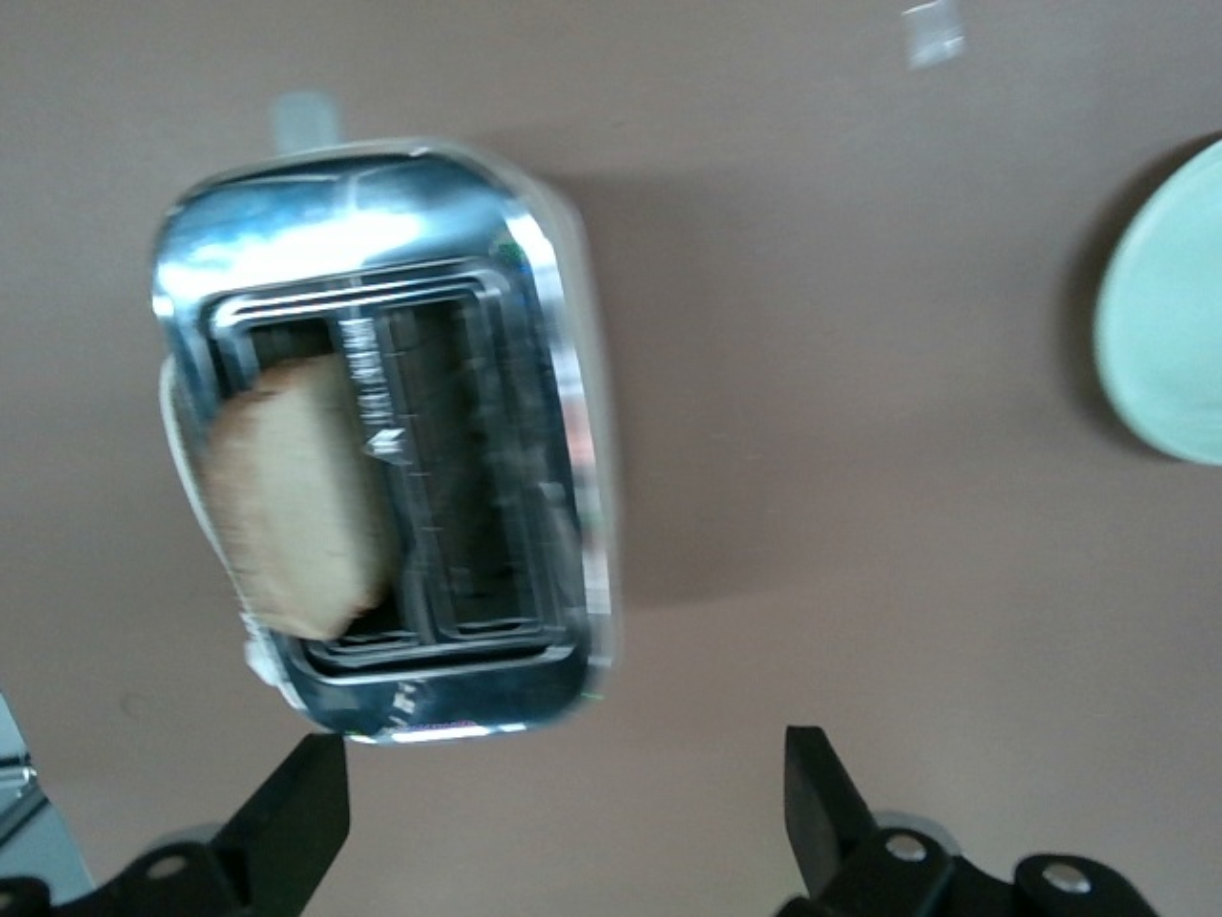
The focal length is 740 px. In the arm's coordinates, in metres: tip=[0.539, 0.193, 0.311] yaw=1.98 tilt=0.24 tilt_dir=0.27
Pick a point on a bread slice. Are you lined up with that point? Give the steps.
Bread slice: at (298, 511)
Spot straight below the gripper: (603, 499)
Offset right in the picture ~ -0.114 m
Offset up in the picture ~ 0.008 m
Picture right, in the arm's axes = (cos(yaw), sin(yaw)) = (cos(1.98), sin(1.98)) = (-0.398, 0.917)
Picture up, in the arm's axes = (-sin(yaw), cos(yaw)) = (-0.917, -0.398)
Move = offset right * picture right + offset up * picture up = -0.114 * (-0.398, 0.917) + 0.008 * (-0.917, -0.398) = (0.038, -0.108) m
Target = tip + move = (0.539, 0.193) + (0.038, -0.108) = (0.577, 0.085) m
Length of the move = sqrt(0.038**2 + (-0.108)**2) = 0.114 m
Lined up (within 0.02 m)? 0.114 >= 0.02, so no
